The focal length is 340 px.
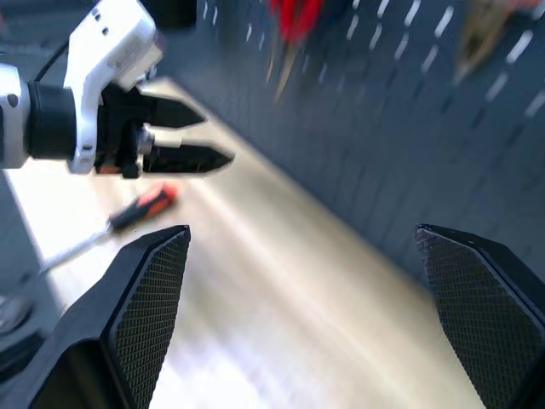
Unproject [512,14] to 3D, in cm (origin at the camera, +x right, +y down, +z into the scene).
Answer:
(12.8, -9.9, 17.4)

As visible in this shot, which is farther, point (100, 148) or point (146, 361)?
point (100, 148)

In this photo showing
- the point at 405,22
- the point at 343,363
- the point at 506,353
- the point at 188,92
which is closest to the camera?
the point at 506,353

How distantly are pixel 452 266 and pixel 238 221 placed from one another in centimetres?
32.3

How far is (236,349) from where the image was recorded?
0.30m

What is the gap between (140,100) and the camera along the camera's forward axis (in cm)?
23.0

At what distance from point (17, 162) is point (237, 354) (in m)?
0.22

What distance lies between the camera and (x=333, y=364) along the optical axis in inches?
11.44

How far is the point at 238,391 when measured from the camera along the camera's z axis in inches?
10.76

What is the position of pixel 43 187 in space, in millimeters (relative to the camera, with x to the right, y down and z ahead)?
(-288, -21, 425)

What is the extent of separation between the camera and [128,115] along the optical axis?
223 mm

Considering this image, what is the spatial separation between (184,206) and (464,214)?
297 millimetres

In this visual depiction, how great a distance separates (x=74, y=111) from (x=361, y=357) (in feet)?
0.96

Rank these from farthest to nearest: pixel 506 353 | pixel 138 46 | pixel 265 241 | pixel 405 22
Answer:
pixel 265 241 > pixel 405 22 > pixel 138 46 > pixel 506 353

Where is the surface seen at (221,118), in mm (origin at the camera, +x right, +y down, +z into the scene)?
(-71, -131, 510)

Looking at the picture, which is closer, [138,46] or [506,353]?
[506,353]

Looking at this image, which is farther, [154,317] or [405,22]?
[405,22]

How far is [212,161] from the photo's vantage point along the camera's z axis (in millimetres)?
276

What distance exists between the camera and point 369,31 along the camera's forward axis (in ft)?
0.79

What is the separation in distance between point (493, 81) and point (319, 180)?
0.20 metres

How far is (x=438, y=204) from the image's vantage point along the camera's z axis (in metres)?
0.27

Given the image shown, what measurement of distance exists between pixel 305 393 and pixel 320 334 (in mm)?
52

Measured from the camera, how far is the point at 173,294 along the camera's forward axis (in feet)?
0.29
